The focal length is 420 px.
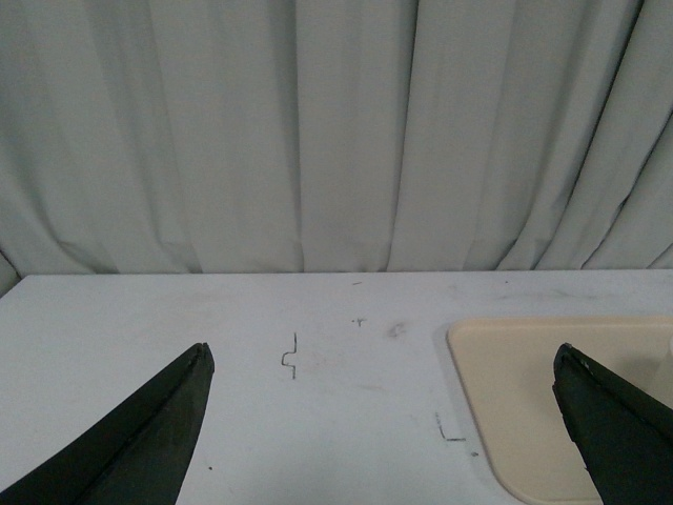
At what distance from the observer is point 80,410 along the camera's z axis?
39.5cm

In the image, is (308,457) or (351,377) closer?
(308,457)

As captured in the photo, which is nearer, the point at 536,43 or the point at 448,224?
the point at 536,43

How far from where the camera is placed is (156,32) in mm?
400

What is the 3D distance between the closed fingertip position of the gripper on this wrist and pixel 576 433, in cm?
4.8

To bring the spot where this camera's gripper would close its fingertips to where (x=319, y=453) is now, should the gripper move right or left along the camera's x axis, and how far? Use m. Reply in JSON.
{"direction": "left", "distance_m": 0.023}

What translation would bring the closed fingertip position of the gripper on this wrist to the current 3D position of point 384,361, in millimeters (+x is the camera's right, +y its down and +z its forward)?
(43, 90, 352)

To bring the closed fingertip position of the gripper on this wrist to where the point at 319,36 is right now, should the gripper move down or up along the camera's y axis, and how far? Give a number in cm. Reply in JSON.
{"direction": "up", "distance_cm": 23.6}

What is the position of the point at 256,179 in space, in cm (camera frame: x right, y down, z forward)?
(-9.5, -9.4, 49.6)

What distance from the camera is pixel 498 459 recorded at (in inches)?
13.75

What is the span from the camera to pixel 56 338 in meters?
0.485

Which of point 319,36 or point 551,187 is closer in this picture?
point 319,36

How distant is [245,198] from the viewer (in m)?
0.511

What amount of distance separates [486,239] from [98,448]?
1.865 feet

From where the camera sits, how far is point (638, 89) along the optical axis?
442 mm

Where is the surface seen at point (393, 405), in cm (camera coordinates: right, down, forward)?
(5.5, 14.1, 40.1)

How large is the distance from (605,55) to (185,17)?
419 mm

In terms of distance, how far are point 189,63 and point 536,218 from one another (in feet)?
1.483

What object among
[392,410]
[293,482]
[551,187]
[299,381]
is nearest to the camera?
[293,482]

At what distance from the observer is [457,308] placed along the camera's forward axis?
534 mm

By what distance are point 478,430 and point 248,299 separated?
12.48 inches

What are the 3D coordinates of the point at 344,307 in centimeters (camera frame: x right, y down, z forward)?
(1.1, 6.2, 53.5)

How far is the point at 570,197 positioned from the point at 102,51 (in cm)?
55.9

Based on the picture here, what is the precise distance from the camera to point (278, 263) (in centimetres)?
58.6

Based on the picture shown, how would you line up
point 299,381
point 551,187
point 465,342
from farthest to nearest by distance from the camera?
point 551,187, point 465,342, point 299,381

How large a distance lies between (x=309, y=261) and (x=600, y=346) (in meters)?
0.367

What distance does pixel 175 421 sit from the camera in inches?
3.19
